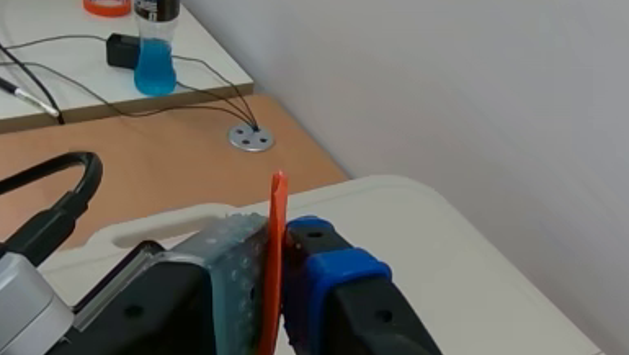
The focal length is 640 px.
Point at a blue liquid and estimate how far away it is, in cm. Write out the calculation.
Position in the image: (154, 74)
Edges: (155, 40), (155, 95)
Apparent span = 95 - 40 = 55 px
Actual span ≈ 9.0 cm
Distance = focal length · actual span / apparent span = 640 · 9.0 / 55 = 104.7 cm
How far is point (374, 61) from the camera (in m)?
0.908
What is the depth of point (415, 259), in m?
0.590
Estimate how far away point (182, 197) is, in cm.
91.9
